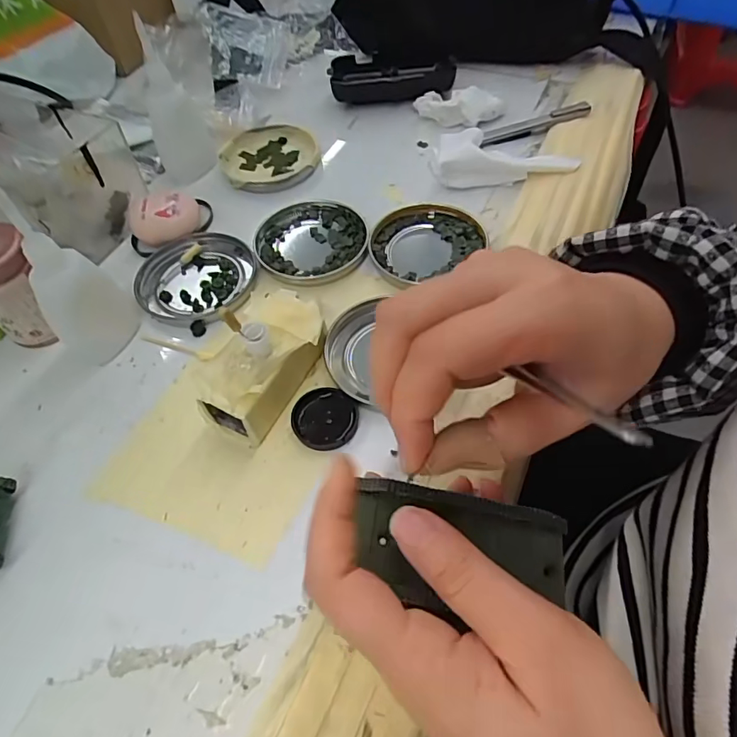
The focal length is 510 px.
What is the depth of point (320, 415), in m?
0.27
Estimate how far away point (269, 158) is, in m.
0.41
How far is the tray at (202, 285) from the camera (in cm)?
34.5
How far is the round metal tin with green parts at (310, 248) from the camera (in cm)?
35.8
